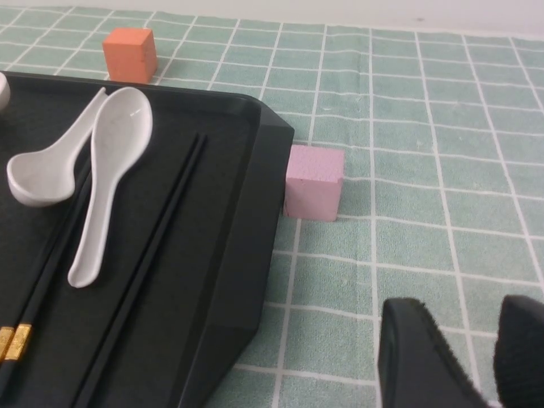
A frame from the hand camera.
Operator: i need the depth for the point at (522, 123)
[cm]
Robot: Approximately 43.8 centimeters
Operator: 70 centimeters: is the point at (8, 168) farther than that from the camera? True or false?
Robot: False
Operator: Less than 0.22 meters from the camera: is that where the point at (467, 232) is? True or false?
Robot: False
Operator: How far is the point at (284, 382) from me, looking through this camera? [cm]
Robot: Approximately 25.7 centimeters
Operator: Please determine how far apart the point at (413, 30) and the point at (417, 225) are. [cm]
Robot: Approximately 32.2 centimeters
